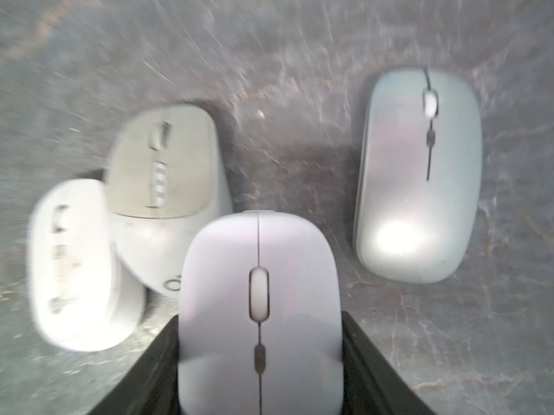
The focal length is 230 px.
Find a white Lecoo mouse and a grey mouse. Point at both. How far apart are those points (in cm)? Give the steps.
White Lecoo mouse: pixel (86, 294), depth: about 12.8 cm
Grey mouse: pixel (421, 166), depth: about 12.0 cm
Offset in the image plane: about 19.0 cm
Depth offset = 12.8 - 12.0 = 0.8 cm
Total distance = sqrt(offset in the image plane^2 + depth offset^2) = sqrt(19.0^2 + 0.8^2) = 19.0 cm
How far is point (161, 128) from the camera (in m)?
0.13
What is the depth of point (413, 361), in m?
0.14
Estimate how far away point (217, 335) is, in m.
0.07
